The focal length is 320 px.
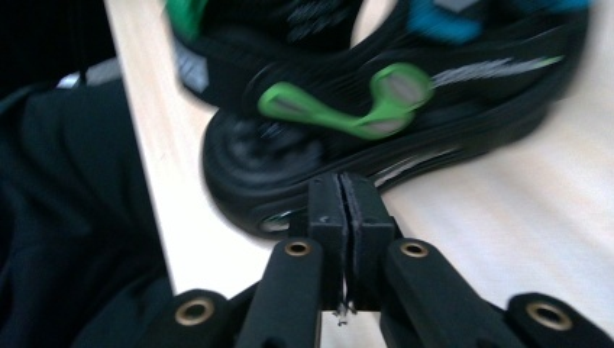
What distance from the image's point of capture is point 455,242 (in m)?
0.126

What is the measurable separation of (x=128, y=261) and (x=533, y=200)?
28.8 centimetres

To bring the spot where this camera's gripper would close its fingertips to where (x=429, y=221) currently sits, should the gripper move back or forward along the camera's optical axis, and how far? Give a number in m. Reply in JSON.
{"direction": "forward", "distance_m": 0.020}

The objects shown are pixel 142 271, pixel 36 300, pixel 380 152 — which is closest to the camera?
pixel 380 152

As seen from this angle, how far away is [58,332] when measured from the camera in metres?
0.224

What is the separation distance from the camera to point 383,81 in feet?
0.350

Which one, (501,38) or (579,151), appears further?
(579,151)

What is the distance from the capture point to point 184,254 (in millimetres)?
151

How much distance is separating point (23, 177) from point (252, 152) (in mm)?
243

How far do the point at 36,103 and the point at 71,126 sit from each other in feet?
0.160

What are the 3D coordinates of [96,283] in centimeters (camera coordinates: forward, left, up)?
(24.5, 16.5, -8.6)

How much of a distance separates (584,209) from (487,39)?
0.077 metres

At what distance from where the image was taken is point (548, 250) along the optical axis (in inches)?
4.61

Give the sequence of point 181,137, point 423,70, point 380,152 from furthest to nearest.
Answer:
point 181,137 > point 380,152 > point 423,70

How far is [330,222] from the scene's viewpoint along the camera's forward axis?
76 mm

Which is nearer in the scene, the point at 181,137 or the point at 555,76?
the point at 555,76

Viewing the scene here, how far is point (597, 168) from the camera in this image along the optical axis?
0.128m

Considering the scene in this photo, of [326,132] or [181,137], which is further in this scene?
[181,137]

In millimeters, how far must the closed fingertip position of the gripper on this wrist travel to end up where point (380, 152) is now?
30

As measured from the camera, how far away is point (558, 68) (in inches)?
4.78

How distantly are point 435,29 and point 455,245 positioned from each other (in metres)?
0.081

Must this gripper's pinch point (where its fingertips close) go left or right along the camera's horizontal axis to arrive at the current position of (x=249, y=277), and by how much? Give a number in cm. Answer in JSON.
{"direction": "left", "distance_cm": 3.4}

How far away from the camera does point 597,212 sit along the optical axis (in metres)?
0.120

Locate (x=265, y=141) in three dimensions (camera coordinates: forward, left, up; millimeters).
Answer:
(134, 17, 14)

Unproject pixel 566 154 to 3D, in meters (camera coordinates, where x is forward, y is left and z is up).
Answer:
(0.133, -0.111, 0.008)

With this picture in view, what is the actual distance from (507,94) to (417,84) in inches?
1.69

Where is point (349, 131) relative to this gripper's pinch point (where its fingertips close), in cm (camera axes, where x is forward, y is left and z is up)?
(0.6, -0.7, 2.2)
